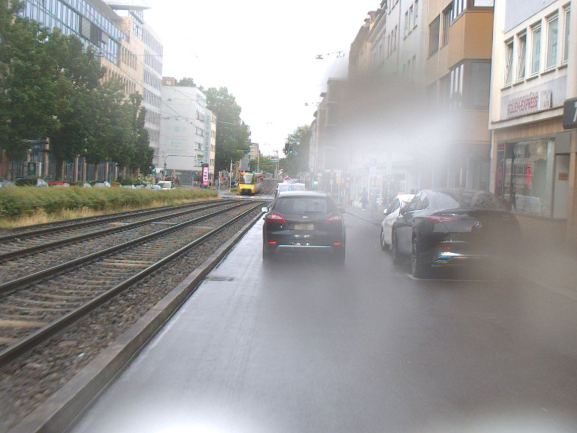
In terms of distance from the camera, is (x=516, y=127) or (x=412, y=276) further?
(x=516, y=127)

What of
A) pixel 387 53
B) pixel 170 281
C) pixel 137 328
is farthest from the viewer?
pixel 387 53

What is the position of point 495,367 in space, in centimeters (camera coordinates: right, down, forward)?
(187, 130, 737)

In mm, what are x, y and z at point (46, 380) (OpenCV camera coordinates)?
(-1867, 1204, 6369)

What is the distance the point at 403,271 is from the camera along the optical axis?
1602cm

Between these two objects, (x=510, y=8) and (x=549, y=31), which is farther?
(x=510, y=8)

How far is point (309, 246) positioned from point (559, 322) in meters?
7.18

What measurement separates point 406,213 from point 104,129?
56.3 m

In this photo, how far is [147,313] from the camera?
903cm

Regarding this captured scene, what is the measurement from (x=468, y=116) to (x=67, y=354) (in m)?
21.3

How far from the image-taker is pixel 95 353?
7.00m

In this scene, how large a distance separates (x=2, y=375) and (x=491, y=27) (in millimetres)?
22702

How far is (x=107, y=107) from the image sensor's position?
234 feet

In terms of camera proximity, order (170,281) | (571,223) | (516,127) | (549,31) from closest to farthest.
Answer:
1. (170,281)
2. (571,223)
3. (549,31)
4. (516,127)

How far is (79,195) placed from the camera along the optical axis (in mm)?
32701

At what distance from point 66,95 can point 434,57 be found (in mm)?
22905

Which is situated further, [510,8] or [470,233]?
[510,8]

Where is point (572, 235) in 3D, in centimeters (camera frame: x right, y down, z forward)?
(653, 42, 1869)

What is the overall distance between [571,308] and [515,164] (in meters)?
13.9

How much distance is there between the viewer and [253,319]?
9.71 metres

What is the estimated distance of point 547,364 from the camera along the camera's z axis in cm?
749

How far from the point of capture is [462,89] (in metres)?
26.9

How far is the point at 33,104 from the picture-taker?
4753 cm
